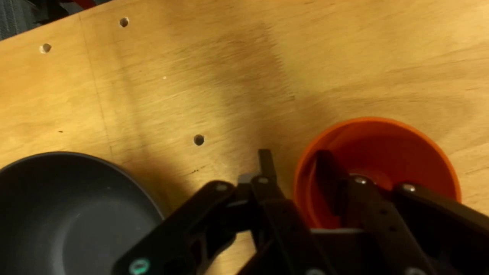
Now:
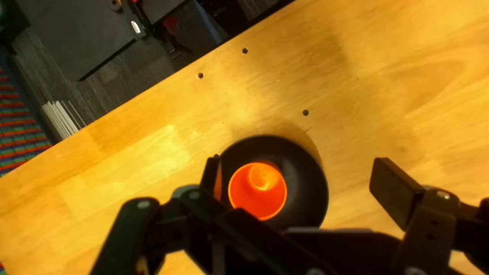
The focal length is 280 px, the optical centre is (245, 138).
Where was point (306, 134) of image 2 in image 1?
[193, 178]
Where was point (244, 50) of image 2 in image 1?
[123, 22]
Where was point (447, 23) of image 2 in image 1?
[447, 35]
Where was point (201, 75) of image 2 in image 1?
[47, 48]
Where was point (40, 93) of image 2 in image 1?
out of view
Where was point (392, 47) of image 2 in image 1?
[354, 57]
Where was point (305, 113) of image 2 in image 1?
[199, 140]
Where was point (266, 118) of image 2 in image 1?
[132, 138]
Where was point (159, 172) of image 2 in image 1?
out of view
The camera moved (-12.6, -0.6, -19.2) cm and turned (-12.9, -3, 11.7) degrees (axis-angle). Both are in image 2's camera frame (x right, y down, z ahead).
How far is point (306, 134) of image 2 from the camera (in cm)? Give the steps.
Match in image 1: (193, 178)
Lens distortion: small
Without the rotation = (193, 178) rotated by (12.9, 3, -11.7) degrees = (211, 123)
Disparity in x = 211 − 306 = -95 px
Pixels from centre = 211 − 245 = -34 px
Depth = (focal length × move right − pixels from centre × move ahead) / disparity = (280 × (-12.6) − (-34) × (-19.2)) / (-95) = (-3528 − 652.8) / (-95) = -4180.8 / (-95) = 44.0 cm
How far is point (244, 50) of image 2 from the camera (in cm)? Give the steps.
Match in image 1: (123, 22)
Lens distortion: small
Without the rotation = (123, 22) rotated by (12.9, 3, -11.7) degrees = (97, -26)
Disparity in x = 97 − 244 = -147 px
Pixels from centre = 97 − 245 = -148 px
Depth = (focal length × move right − pixels from centre × move ahead) / disparity = (280 × (-12.6) − (-148) × (-19.2)) / (-147) = (-3528 − 2841.6) / (-147) = -6369.6 / (-147) = 43.3 cm
